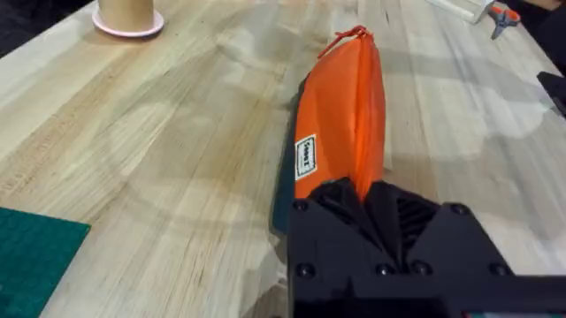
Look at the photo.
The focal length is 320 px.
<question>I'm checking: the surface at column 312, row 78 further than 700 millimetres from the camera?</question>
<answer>no</answer>
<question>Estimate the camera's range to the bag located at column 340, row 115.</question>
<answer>233 millimetres</answer>
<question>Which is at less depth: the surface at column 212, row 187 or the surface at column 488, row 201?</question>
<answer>the surface at column 212, row 187</answer>
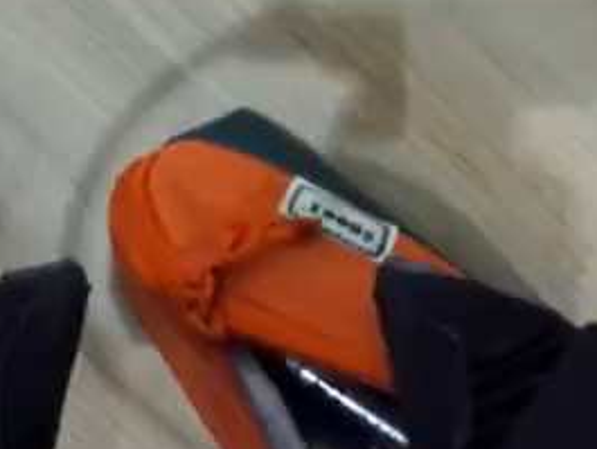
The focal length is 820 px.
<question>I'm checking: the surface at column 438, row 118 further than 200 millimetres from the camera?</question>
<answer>yes</answer>
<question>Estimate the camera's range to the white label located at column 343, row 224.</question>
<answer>259 millimetres</answer>
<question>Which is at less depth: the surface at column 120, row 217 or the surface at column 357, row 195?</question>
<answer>the surface at column 120, row 217</answer>
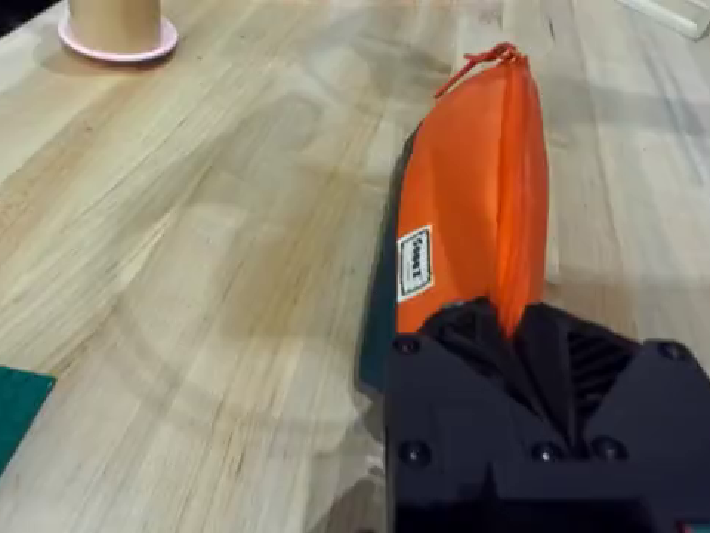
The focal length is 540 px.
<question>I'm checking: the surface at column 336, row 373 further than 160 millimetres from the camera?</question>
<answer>yes</answer>
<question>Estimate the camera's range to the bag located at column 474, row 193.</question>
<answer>221 millimetres</answer>
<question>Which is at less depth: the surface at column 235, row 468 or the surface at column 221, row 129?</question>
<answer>the surface at column 235, row 468</answer>
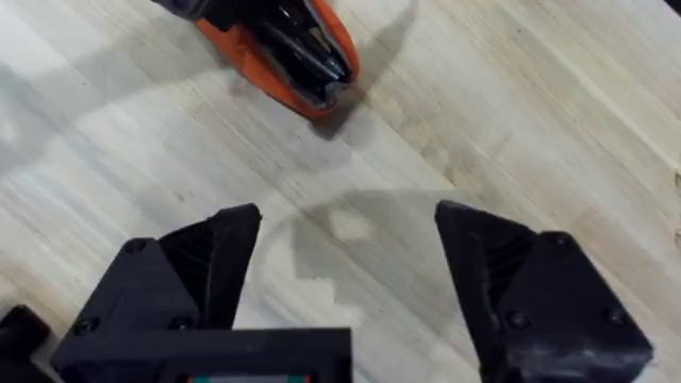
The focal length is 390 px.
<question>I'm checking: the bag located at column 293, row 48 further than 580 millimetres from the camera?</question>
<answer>no</answer>
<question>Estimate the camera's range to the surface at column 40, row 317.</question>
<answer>418 millimetres</answer>
